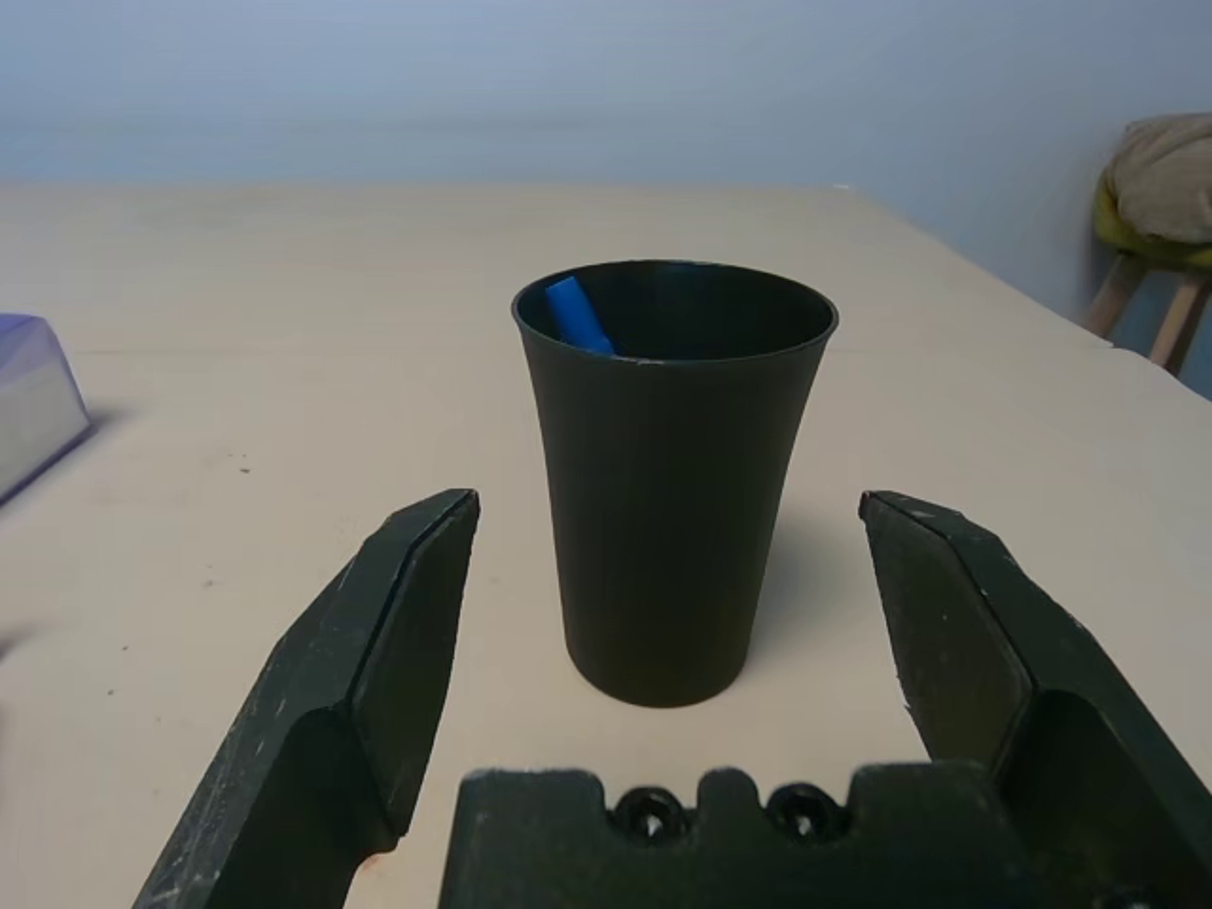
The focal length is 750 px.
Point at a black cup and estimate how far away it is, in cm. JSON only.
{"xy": [667, 434], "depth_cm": 17.1}
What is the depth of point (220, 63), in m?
1.254
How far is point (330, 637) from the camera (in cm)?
8.5
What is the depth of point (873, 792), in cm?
6.0
